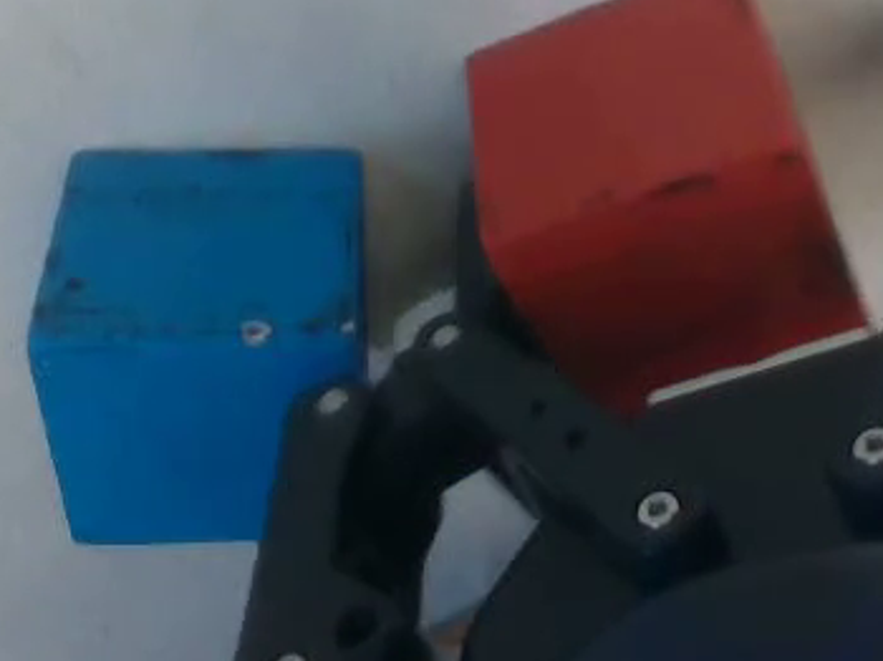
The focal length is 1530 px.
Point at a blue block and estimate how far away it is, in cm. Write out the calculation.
Location: (203, 273)
Edge pixels: (196, 152), (196, 538)
Size in pixels = 538 − 152 = 386 px
Actual size ≈ 6.6 cm
Depth = focal length × actual size ÷ size in pixels = 1530 × 6.6 ÷ 386 = 26.2 cm
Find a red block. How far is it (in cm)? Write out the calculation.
Location: (657, 228)
Edge pixels: (487, 251), (802, 136)
Size in pixels = √((802 − 487)² + (251 − 136)²) = 335 px
Actual size ≈ 4.4 cm
Depth = focal length × actual size ÷ size in pixels = 1530 × 4.4 ÷ 335 = 20.1 cm
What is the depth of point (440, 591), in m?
0.36
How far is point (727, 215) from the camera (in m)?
0.20
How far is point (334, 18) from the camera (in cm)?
25.0
